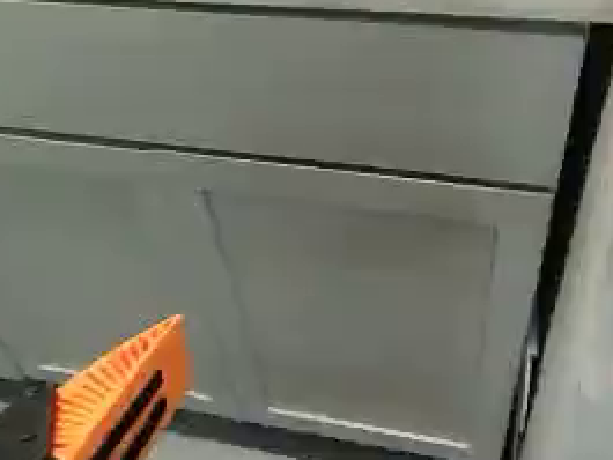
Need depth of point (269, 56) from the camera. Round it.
0.53 m
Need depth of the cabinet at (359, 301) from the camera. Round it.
0.71 m
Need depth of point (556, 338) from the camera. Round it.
0.54 m
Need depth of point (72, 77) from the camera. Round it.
0.62 m
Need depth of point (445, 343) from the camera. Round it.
0.71 m
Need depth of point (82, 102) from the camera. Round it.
0.64 m
